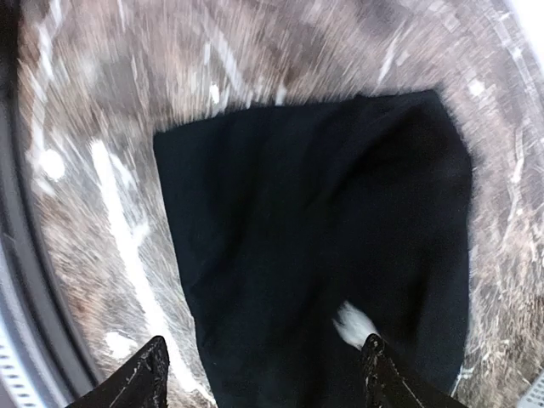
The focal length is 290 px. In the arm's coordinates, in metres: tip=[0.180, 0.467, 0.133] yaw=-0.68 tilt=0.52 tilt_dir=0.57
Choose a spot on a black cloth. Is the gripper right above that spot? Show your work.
Black cloth: pixel (307, 208)
Where the gripper would land: (237, 282)
Error right in the image ≈ 0.053 m
Error up in the image ≈ 0.054 m
Image right, in the arm's axes = (cos(yaw), sin(yaw)) = (cos(-0.68), sin(-0.68)) = (0.778, -0.629)
Image up, in the arm's axes = (-sin(yaw), cos(yaw)) = (0.629, 0.778)
Move = error right × image right + error up × image up = 0.053 × (0.778, -0.629) + 0.054 × (0.629, 0.778) = (0.075, 0.009) m
Goal = tip + move = (0.180, 0.467) + (0.075, 0.009) = (0.255, 0.476) m
Distance to move = √(0.075² + 0.009²) = 0.076 m
Lined up (within 0.02 m)? 0.076 ≥ 0.02, so no
